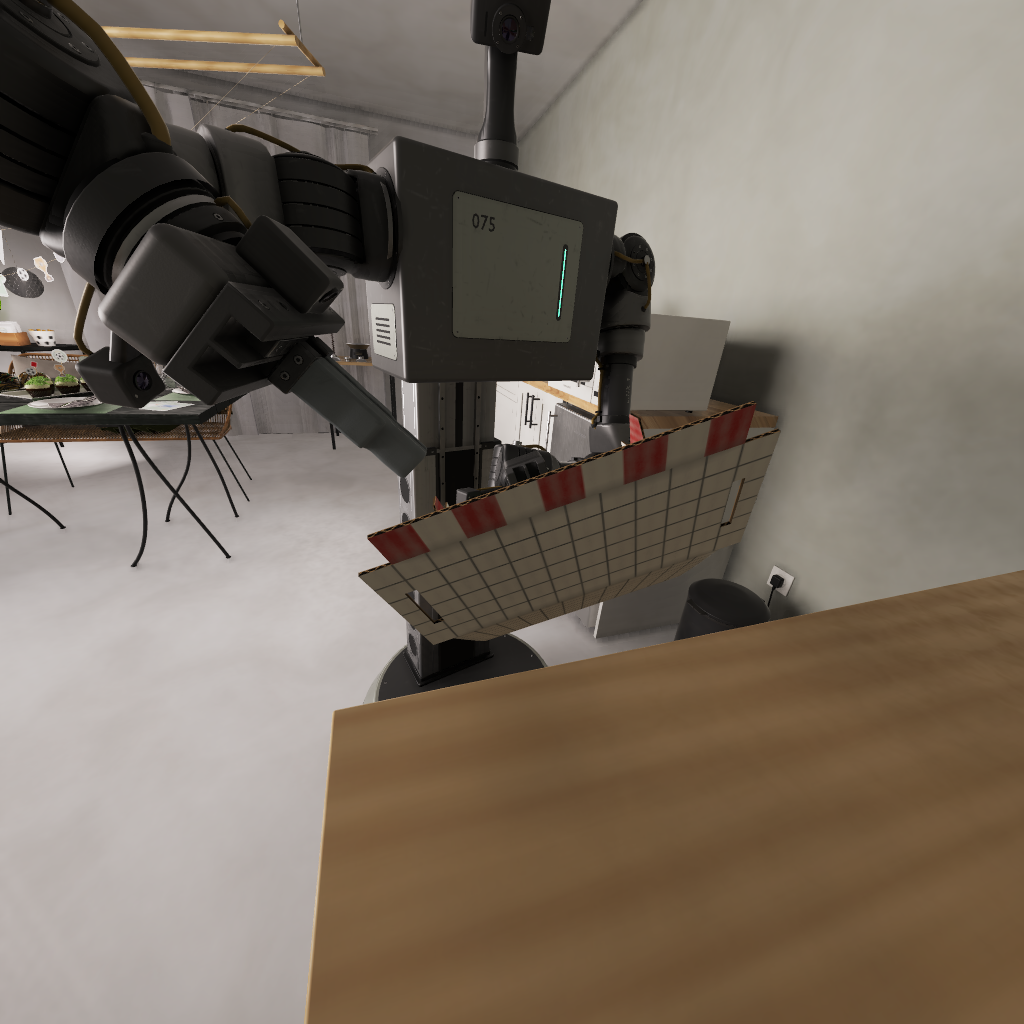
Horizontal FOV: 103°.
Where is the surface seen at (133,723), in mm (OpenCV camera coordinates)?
(-1123, 628, 1193)

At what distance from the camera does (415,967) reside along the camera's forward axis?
0.238m

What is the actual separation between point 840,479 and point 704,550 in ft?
4.577

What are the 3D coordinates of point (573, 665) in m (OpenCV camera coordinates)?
(0.070, 0.175, 0.459)

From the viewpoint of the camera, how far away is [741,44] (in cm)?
147.4

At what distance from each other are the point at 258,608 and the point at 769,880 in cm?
187.2

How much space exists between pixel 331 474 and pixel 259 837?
251.8 cm

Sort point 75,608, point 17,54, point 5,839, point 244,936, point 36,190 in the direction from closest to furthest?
point 17,54 → point 36,190 → point 244,936 → point 5,839 → point 75,608

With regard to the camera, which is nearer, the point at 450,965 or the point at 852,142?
the point at 450,965

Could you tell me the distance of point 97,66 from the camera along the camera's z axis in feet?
0.531

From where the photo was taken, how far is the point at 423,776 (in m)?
0.337

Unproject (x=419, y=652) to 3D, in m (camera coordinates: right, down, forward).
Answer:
(-0.240, 0.365, 1.044)

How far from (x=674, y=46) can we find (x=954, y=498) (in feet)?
7.223

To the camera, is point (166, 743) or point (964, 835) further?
point (166, 743)

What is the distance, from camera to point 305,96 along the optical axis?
10.037 ft

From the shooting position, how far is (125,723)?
1191 mm

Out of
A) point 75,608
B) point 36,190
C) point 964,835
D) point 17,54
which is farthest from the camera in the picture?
point 75,608

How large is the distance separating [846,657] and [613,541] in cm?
50.6

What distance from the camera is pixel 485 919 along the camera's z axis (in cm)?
25.9

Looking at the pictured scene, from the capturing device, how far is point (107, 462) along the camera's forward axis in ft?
9.895

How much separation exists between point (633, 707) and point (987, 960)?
0.253 m

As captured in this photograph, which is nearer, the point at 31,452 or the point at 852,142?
the point at 852,142

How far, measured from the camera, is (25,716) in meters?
1.190
